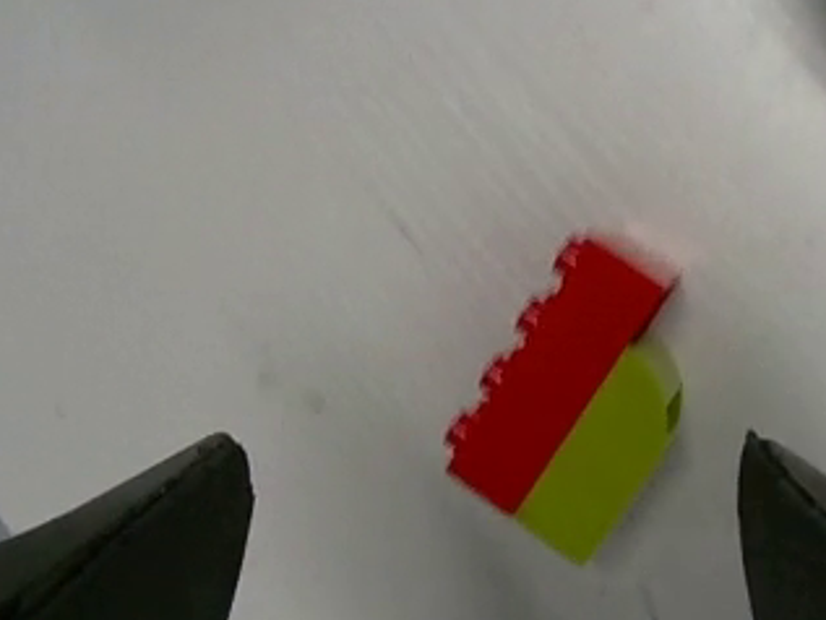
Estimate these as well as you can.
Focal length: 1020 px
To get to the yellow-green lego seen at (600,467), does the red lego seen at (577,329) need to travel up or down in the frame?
Down
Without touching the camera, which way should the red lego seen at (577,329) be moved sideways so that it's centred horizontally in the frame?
Left
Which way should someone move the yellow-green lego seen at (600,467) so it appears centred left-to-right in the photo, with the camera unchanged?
Left
